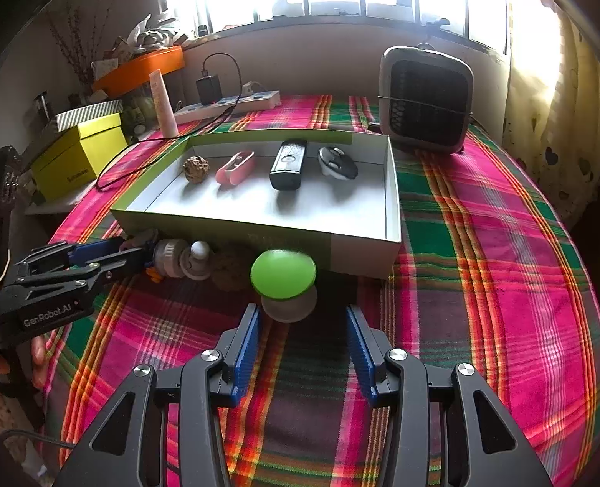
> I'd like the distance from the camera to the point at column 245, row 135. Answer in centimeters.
Roughly 24.4 cm
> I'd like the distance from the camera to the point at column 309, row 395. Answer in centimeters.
Roughly 10.1 cm
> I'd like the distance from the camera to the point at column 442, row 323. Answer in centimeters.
Roughly 11.8 cm
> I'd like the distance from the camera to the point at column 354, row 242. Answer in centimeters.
Roughly 12.4 cm
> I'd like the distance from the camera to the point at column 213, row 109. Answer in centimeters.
Roughly 41.9 cm
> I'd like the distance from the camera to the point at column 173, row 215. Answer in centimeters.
Roughly 14.8 cm
